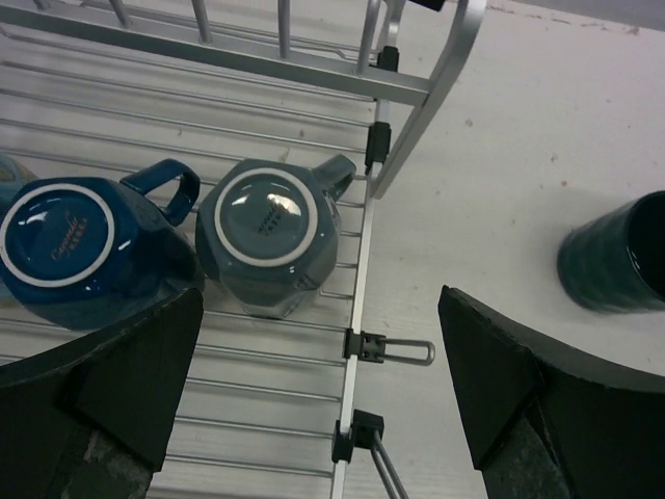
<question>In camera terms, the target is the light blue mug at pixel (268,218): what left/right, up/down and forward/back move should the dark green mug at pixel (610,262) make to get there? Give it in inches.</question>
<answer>left by 9.2, up by 0.9, back by 4.5</answer>
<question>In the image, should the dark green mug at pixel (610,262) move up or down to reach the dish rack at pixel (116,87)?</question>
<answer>up</answer>
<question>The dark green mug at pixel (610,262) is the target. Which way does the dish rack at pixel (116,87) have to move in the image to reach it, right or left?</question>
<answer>right</answer>
